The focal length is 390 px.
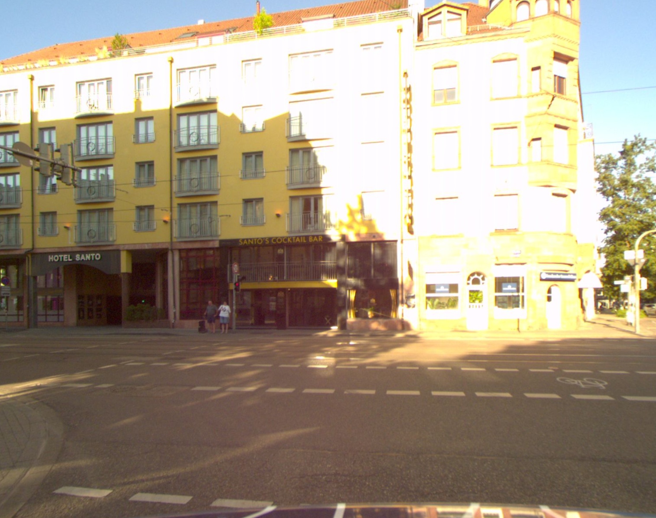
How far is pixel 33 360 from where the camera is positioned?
11920 millimetres

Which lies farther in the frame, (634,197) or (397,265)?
(634,197)

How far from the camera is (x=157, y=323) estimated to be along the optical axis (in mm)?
24297

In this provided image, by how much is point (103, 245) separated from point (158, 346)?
13.2 m

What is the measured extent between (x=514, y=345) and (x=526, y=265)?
7072mm

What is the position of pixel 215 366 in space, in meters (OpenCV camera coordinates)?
(-2.87, 2.79, 10.05)

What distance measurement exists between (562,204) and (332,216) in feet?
40.2

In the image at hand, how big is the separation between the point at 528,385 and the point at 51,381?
32.9ft

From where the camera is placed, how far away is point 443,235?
21.3 m

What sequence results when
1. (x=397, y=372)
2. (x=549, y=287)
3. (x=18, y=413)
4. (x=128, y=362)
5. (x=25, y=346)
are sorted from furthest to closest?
(x=549, y=287)
(x=25, y=346)
(x=128, y=362)
(x=397, y=372)
(x=18, y=413)

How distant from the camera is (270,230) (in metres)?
23.1

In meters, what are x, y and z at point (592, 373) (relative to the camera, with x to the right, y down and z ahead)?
(5.93, 2.55, 8.37)

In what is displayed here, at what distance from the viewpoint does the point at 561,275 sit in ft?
66.1

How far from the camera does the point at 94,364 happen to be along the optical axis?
425 inches

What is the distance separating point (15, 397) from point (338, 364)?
6682 millimetres

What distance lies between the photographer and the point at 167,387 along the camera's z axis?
7.64m

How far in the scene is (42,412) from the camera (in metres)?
6.16

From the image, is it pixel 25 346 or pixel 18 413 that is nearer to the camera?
pixel 18 413

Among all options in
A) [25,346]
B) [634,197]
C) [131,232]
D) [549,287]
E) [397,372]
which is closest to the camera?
[397,372]

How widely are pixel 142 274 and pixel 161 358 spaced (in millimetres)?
26380

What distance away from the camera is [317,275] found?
73.4 feet

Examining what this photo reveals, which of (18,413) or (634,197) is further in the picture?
(634,197)

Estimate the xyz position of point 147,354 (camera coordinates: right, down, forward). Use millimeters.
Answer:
(-5777, 3129, 12716)
